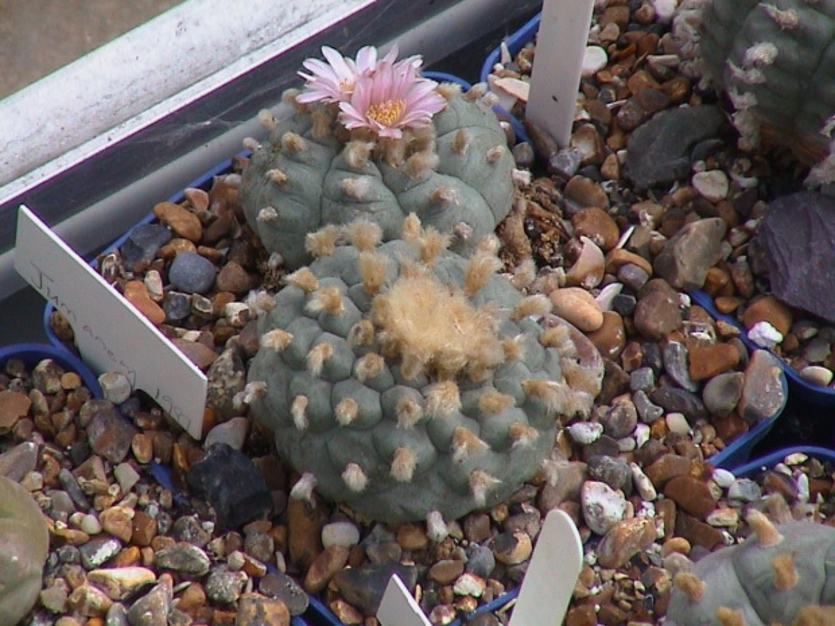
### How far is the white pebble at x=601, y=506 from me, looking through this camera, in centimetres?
39.4 centimetres

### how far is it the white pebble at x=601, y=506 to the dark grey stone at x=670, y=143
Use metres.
0.114 metres

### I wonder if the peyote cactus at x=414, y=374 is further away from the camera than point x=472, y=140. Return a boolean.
false

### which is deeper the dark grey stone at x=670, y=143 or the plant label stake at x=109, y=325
the dark grey stone

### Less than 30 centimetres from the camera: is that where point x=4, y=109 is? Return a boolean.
false

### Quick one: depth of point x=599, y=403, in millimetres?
419 millimetres

